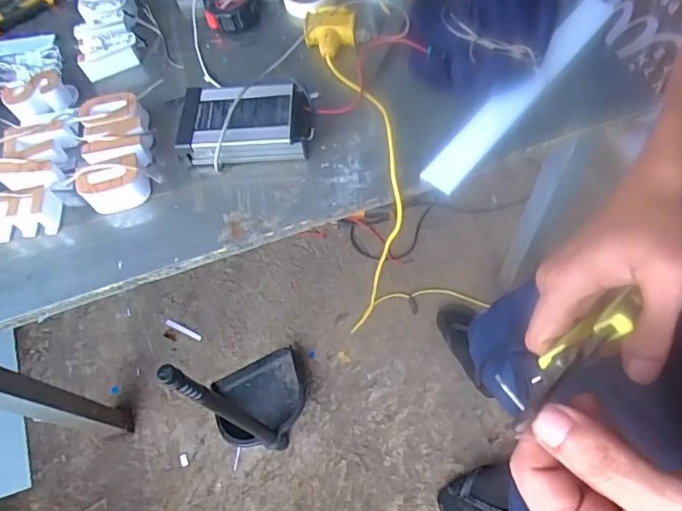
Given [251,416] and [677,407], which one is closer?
[677,407]

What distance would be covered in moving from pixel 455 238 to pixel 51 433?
1.218 m

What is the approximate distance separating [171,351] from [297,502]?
0.534m

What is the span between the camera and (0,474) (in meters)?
1.348

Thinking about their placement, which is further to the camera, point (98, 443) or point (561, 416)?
point (98, 443)

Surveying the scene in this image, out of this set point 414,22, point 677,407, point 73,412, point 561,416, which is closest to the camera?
point 561,416

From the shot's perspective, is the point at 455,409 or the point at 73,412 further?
the point at 455,409

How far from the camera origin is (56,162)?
0.769m

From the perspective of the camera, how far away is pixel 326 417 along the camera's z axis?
130.7 centimetres

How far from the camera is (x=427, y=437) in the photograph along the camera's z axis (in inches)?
49.82

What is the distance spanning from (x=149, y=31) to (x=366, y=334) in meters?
0.889

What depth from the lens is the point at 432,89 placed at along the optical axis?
0.760 metres

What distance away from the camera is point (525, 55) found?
744 mm

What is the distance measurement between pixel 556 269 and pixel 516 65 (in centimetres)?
55.1

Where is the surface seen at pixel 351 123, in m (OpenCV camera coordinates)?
(0.017, -0.197, 0.749)

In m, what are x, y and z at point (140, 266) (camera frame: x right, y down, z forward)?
(-0.267, 0.013, 0.691)

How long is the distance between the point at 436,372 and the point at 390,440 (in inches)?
7.96

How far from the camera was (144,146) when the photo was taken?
29.52 inches

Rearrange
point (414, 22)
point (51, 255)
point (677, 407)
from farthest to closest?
point (414, 22), point (51, 255), point (677, 407)

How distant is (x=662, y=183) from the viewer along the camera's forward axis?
28.5 cm

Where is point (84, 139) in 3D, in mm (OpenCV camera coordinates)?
(-375, -170, 753)

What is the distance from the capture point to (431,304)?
1403 mm

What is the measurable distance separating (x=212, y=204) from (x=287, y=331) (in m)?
0.764
